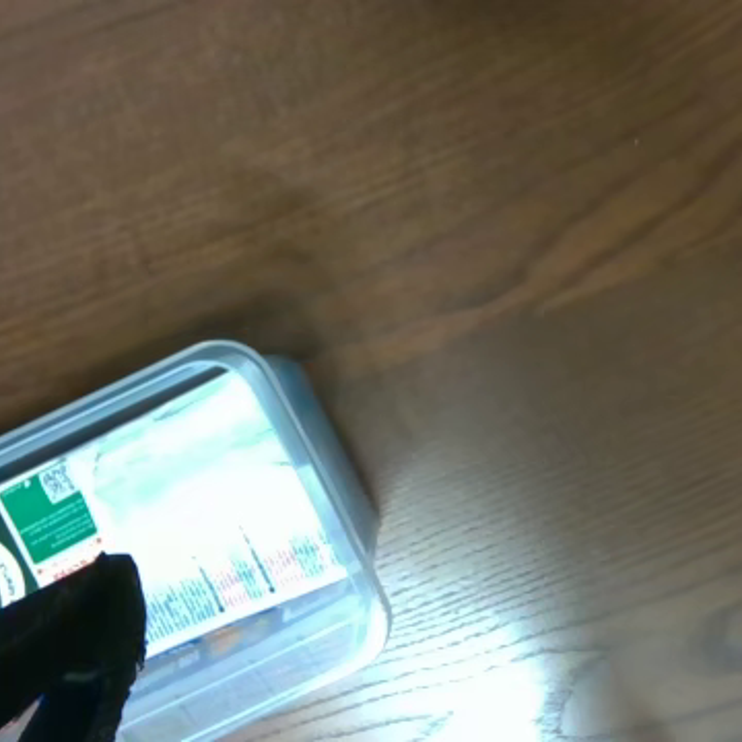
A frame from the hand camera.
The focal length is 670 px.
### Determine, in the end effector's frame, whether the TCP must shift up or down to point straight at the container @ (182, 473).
down

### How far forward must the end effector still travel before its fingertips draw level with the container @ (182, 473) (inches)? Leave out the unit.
6.2

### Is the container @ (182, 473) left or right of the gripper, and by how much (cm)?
left 12.0

